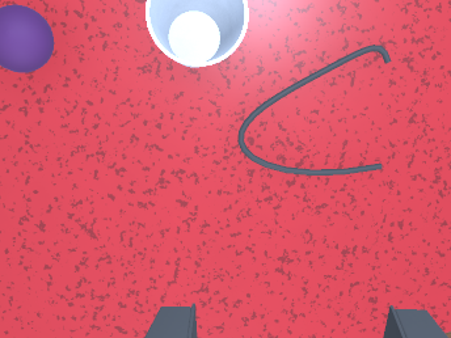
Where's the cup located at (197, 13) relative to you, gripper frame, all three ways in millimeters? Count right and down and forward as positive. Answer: [-52, -4, +392]
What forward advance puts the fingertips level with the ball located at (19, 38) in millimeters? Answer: 315
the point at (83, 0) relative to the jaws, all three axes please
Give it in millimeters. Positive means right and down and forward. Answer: [-158, -15, +388]
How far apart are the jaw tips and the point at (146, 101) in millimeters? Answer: 379
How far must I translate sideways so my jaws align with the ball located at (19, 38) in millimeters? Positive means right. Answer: -193
